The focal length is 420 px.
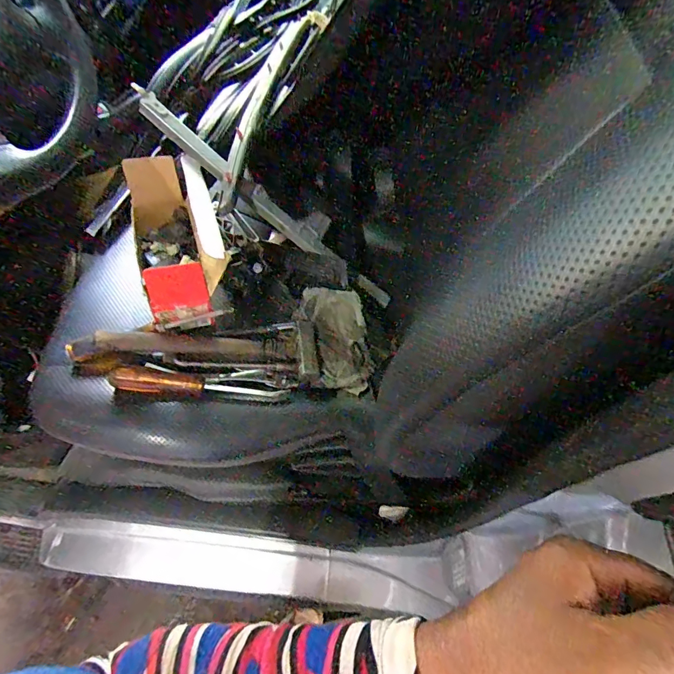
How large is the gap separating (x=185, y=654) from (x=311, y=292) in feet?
1.387

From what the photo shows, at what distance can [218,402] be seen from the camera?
514 millimetres

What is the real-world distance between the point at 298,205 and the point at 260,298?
0.141 m

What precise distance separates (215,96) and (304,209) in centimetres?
35.3

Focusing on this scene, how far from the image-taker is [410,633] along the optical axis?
0.664ft

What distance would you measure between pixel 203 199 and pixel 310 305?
191mm

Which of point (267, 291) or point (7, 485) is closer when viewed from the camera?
point (267, 291)

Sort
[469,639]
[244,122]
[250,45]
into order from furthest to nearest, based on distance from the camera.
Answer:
[250,45], [244,122], [469,639]

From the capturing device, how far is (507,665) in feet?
0.580

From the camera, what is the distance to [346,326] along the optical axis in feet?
1.833

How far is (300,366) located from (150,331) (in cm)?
19.3

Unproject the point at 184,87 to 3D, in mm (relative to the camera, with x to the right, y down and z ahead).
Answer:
(-258, -423, 709)

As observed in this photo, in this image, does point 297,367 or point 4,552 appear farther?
point 4,552

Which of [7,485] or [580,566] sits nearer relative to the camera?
[580,566]

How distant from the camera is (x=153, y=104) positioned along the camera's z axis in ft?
1.658

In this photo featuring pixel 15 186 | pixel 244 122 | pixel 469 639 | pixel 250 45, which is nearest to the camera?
pixel 469 639

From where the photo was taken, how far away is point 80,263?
2.095ft

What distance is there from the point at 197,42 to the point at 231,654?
860mm

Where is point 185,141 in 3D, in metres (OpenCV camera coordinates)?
(-0.190, -0.245, 0.524)

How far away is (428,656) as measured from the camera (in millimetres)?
192

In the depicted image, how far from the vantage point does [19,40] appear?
48.1 cm

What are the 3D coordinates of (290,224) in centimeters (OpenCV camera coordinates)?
(-6.4, -15.7, 58.2)

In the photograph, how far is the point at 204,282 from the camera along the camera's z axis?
514 millimetres
